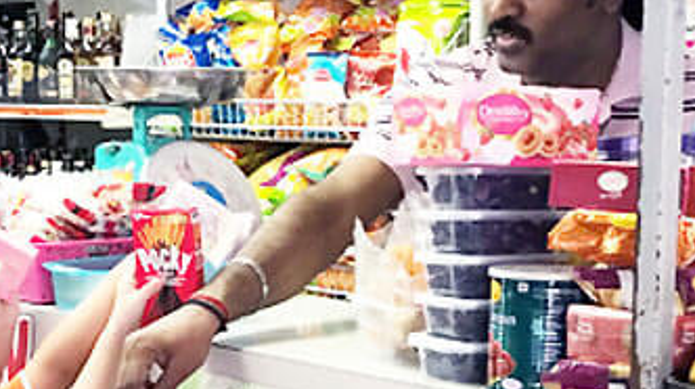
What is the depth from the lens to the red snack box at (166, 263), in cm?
194.9
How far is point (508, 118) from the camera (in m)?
1.525
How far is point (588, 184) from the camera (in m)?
1.359
